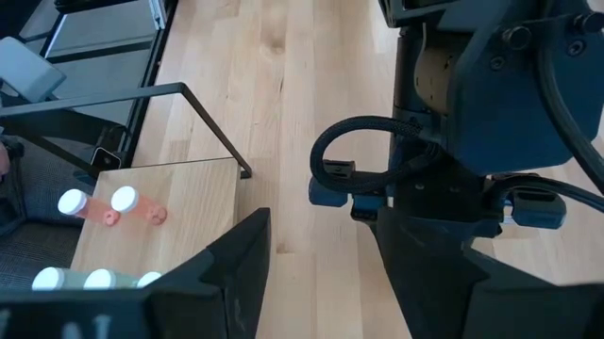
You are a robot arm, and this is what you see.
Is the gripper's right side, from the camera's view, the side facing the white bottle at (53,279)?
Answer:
no
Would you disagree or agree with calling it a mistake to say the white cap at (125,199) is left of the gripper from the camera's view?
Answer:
disagree
